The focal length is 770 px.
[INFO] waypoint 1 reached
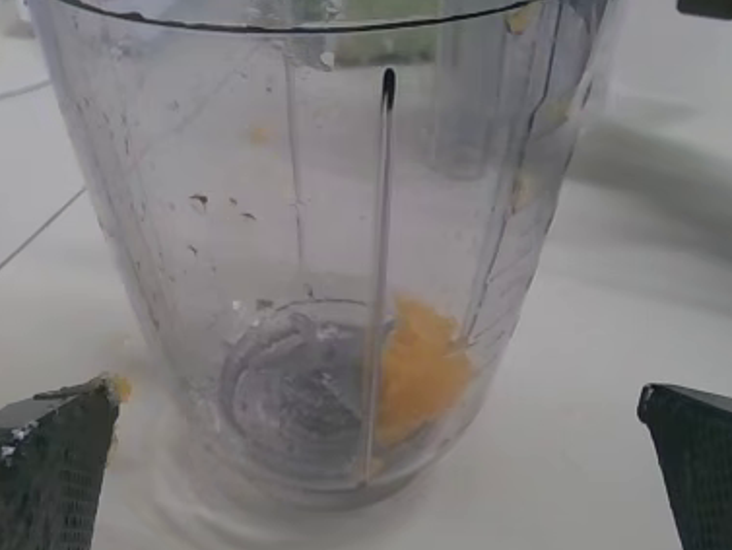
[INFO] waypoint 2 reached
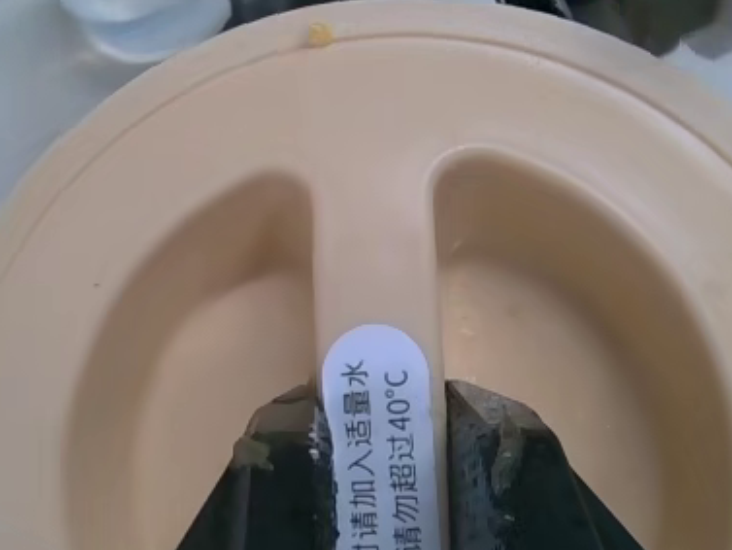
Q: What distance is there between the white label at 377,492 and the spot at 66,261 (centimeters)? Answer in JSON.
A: {"result_cm": 5.5}
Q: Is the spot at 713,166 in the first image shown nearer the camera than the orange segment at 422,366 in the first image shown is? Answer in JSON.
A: {"result": false}
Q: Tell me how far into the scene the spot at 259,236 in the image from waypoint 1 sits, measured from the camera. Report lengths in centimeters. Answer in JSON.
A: {"result_cm": 13.9}
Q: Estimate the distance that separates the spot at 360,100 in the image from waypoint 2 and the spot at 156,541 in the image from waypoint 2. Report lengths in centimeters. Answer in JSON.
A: {"result_cm": 7.2}
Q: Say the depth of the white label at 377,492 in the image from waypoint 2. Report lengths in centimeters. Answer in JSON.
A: {"result_cm": 8.9}
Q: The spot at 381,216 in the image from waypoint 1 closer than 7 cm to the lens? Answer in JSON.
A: {"result": false}
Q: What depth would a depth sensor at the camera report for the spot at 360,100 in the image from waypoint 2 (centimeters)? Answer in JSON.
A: {"result_cm": 11.3}
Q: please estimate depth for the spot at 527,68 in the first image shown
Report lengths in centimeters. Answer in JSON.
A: {"result_cm": 13.4}
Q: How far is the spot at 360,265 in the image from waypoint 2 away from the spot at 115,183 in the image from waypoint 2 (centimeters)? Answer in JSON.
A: {"result_cm": 3.8}
